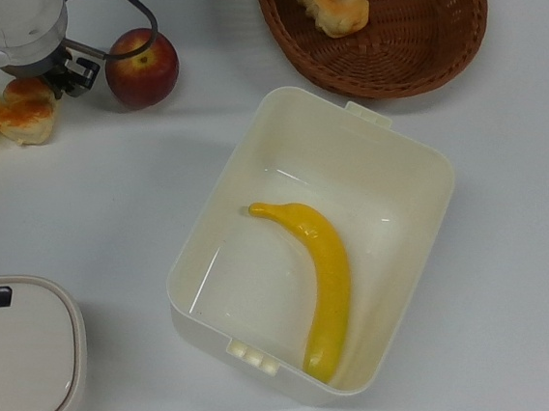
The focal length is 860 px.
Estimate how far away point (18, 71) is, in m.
0.786
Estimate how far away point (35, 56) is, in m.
0.736
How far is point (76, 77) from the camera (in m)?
0.845
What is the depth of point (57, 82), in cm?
87.0
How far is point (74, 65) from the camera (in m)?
0.833
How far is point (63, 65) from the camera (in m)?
0.820
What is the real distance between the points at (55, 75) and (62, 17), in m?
0.147
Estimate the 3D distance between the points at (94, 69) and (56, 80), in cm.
5.2
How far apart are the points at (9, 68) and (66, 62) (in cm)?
6.5
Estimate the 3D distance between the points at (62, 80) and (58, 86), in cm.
0.9
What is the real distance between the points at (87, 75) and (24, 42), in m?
0.139
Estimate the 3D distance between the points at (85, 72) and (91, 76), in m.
0.007
